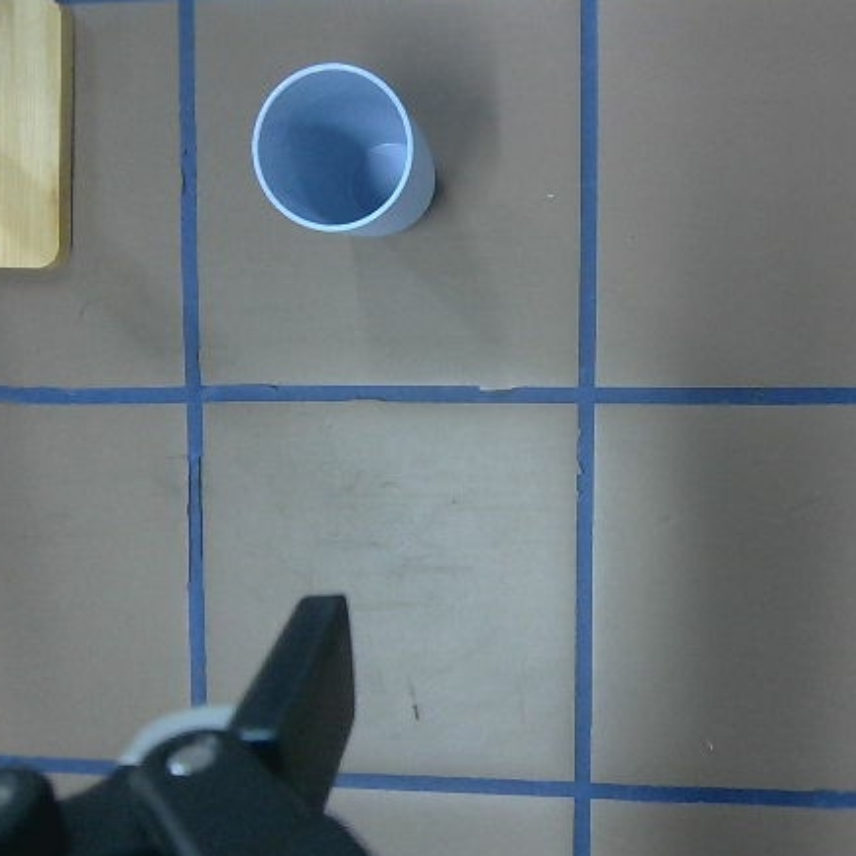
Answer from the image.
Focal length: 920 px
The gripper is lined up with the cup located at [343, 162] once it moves 14.5 centimeters to the left and 9.0 centimeters up.
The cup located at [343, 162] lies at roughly 52.9 centimeters from the camera.
